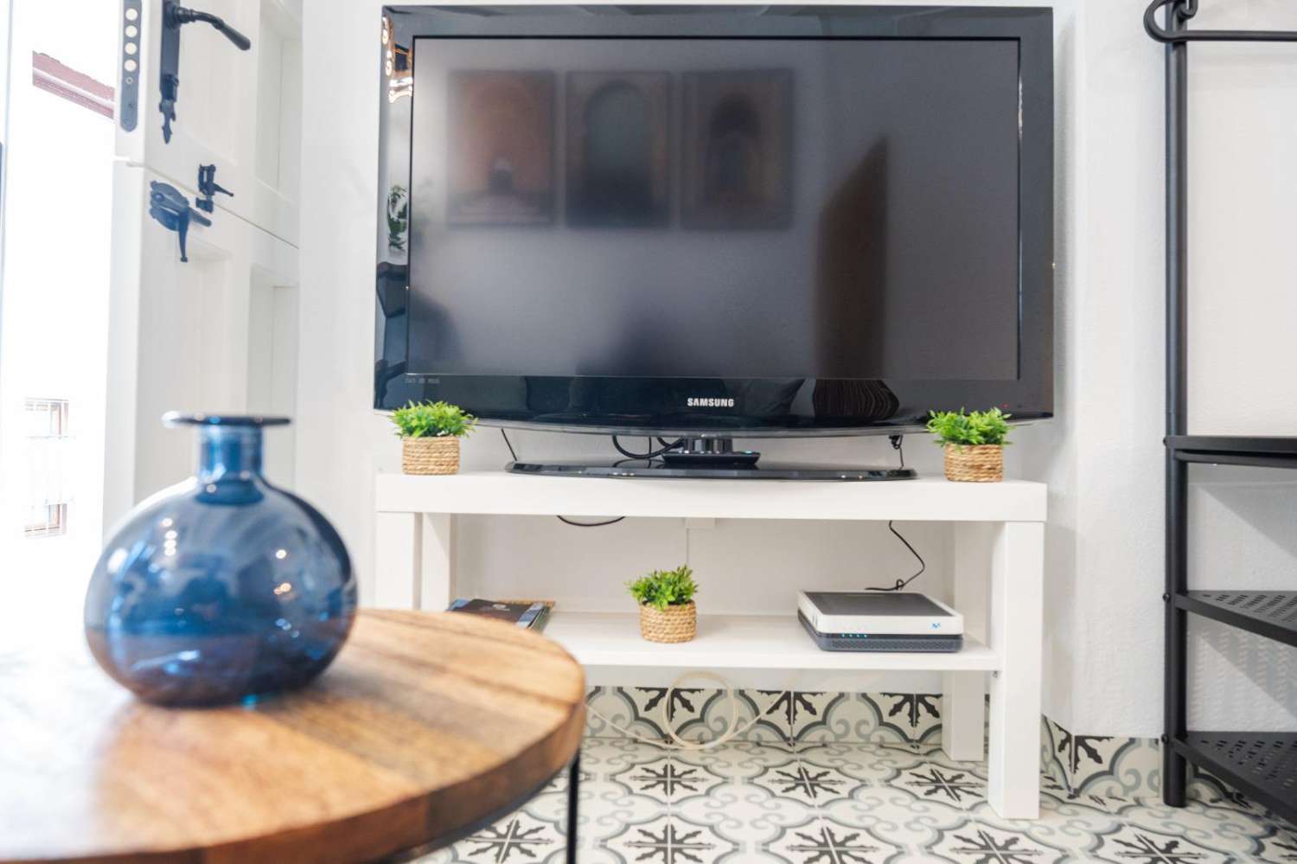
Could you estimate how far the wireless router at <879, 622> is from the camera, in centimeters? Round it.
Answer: 121 cm
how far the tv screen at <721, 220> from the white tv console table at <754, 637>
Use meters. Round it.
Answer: 0.60 m
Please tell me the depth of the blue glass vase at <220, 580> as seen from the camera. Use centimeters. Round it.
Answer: 56 cm
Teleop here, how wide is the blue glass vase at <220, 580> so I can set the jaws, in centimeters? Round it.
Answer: 16 cm
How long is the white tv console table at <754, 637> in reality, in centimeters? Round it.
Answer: 91 cm
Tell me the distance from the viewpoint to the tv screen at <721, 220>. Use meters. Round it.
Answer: 1.32 m
